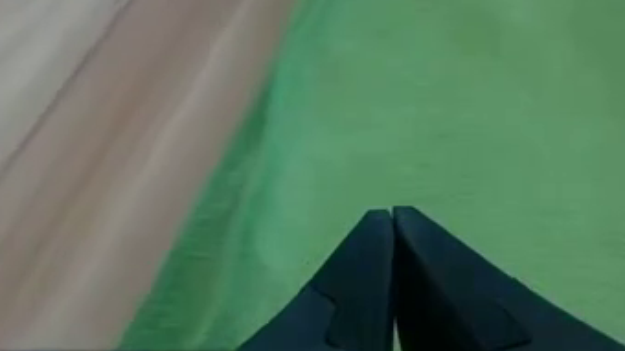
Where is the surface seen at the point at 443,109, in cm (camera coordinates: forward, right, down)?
(19.1, 4.3, -2.2)

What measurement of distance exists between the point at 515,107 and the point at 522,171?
0.024 meters

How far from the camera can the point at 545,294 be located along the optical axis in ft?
0.541

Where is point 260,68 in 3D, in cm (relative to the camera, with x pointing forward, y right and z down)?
(19.6, -1.7, -3.6)

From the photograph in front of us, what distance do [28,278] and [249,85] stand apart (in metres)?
0.084

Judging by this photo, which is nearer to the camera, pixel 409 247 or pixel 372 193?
pixel 409 247

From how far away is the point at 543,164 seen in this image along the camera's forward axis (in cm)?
18.7

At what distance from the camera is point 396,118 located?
18.7cm

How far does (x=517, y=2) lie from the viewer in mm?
219

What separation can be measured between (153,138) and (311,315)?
123 millimetres

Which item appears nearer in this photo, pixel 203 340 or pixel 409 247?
pixel 409 247

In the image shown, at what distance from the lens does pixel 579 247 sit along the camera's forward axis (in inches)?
6.86

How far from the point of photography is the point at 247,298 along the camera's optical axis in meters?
0.151

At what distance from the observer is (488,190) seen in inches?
7.06

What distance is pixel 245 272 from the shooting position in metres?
0.155

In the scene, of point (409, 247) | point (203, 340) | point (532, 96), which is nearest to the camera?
point (409, 247)

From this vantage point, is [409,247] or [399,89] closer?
[409,247]

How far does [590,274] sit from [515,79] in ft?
0.229

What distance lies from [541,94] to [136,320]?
146mm

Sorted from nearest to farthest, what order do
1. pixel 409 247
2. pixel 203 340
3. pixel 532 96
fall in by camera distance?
1. pixel 409 247
2. pixel 203 340
3. pixel 532 96

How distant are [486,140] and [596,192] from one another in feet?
0.124

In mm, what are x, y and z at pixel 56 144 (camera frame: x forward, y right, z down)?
(172, -73, -9)

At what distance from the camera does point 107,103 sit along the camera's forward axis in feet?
0.595
